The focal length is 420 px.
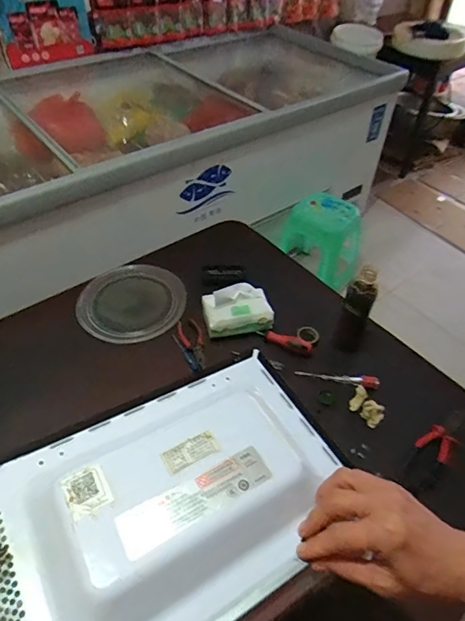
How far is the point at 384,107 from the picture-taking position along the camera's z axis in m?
2.120

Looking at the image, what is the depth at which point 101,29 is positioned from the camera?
2.049 metres

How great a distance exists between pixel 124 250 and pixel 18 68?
1.091 metres

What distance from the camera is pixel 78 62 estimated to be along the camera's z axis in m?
2.054

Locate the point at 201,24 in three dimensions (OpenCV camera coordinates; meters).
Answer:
(-0.167, -1.550, 2.297)

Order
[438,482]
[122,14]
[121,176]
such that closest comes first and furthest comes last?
[438,482] → [121,176] → [122,14]

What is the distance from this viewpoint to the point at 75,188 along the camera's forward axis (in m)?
1.409

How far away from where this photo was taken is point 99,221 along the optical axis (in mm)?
1499

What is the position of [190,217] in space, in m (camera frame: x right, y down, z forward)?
(-0.167, -0.365, 1.660)

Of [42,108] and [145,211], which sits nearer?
[145,211]

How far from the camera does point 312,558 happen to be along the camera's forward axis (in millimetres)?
375

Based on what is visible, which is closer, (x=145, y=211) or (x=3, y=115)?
(x=145, y=211)

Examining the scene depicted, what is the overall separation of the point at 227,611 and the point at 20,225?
1354 mm

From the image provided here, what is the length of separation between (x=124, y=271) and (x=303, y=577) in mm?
781

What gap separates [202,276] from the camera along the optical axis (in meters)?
1.044

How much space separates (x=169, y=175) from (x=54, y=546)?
4.319 ft

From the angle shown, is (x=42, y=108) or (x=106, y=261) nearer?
(x=106, y=261)

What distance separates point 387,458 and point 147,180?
1.164 meters

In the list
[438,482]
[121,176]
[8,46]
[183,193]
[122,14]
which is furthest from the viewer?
[122,14]

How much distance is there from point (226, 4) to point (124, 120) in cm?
90.5

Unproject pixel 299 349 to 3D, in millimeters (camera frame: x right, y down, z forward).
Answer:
(141, 82, 889)

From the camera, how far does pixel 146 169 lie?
1.441 m

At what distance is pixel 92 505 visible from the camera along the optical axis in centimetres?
37.0
